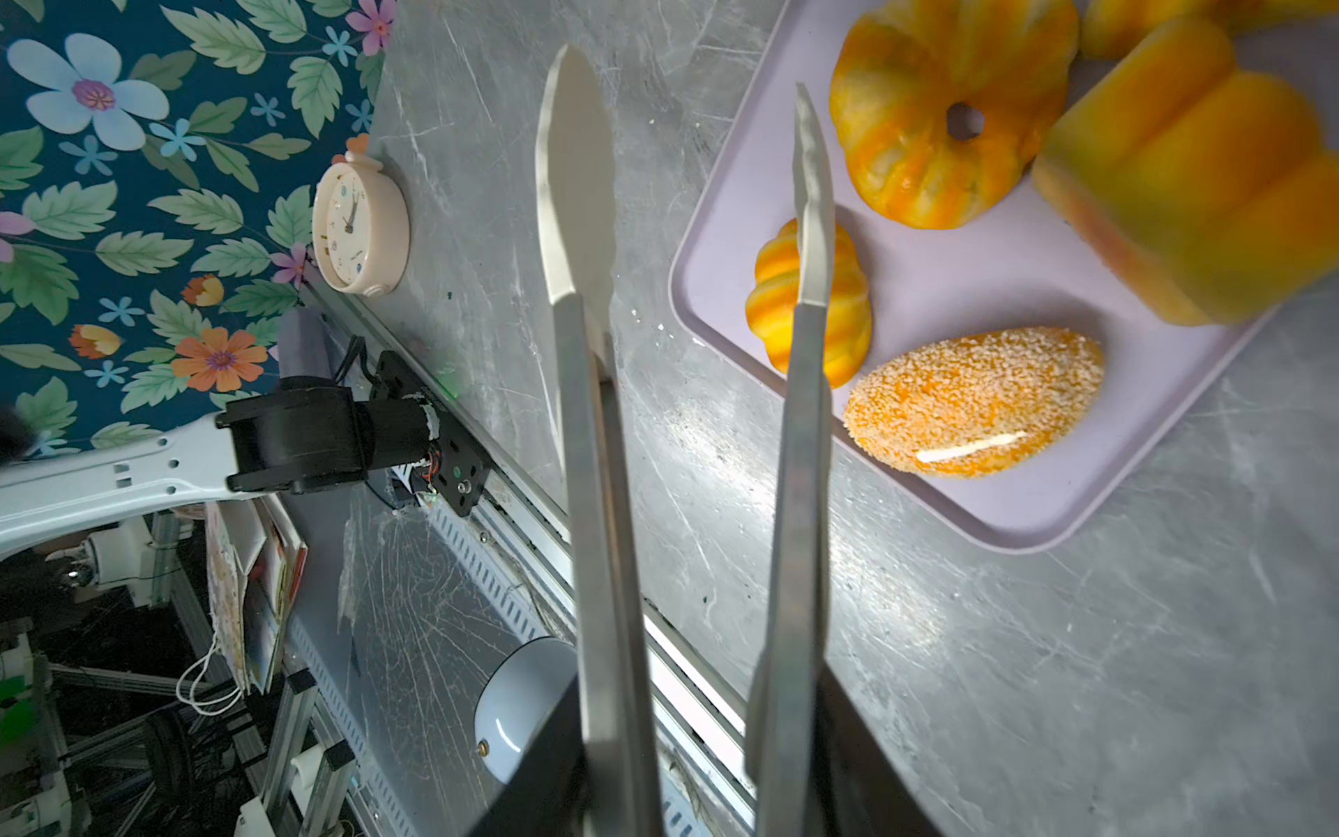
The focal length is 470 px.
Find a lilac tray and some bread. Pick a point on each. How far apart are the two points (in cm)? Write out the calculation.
Lilac tray: pixel (1011, 271), depth ≈ 24.2 cm
Bread: pixel (973, 402), depth ≈ 20.9 cm
Gap across the image ≈ 7.4 cm
Depth gap = 24.2 − 20.9 = 3.3 cm
Total distance = √(gap across the image² + depth gap²) = √(7.4² + 3.3²) = 8.1 cm
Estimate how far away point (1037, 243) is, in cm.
23.6
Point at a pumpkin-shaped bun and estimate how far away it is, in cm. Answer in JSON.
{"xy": [932, 56], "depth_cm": 21.7}
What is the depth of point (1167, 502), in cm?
22.0
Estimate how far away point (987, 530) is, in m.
0.252
